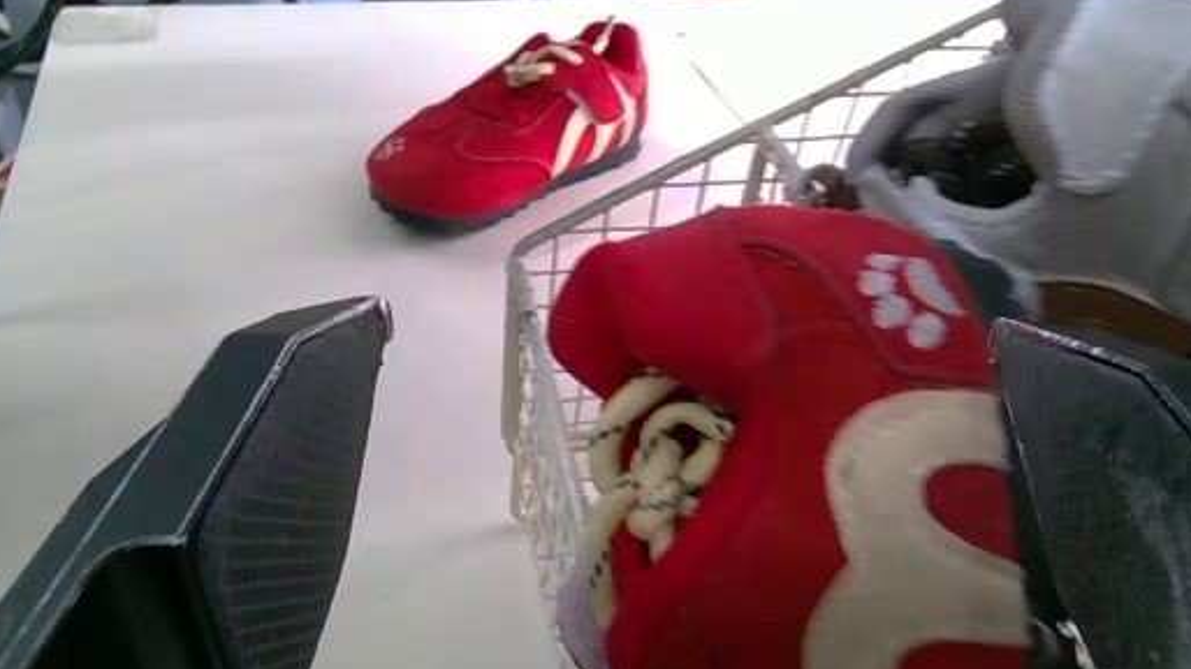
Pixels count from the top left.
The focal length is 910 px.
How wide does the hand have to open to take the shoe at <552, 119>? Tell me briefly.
Width-wise, the shoe at <552, 119> comes in at 6.1cm.
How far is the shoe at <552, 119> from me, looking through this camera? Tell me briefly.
In this image, the depth of the shoe at <552, 119> is roughly 43.0cm.
